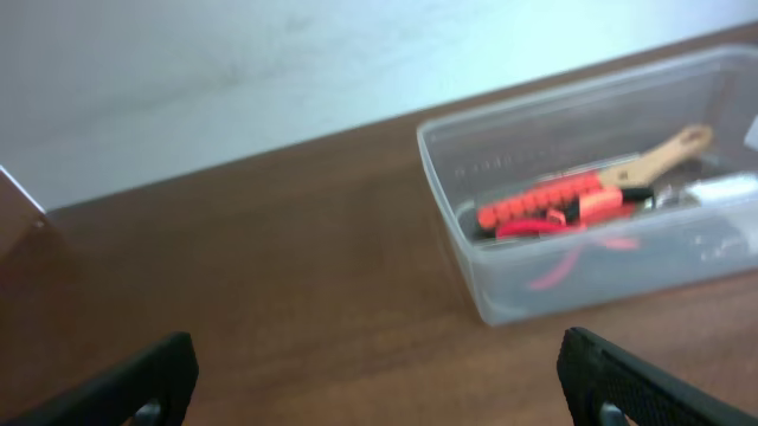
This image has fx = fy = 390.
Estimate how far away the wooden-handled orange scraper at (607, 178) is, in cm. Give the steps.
Actual span ≈ 24.7 cm
Edge pixels: (482, 228), (710, 139)
Apparent span = √((710 − 482)² + (228 − 139)²) = 245 px
Distance = focal length × actual span / apparent span = 390 × 24.7 / 245 = 39.3 cm
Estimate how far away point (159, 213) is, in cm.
56.5
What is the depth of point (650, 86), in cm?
36.3
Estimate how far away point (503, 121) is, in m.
0.364
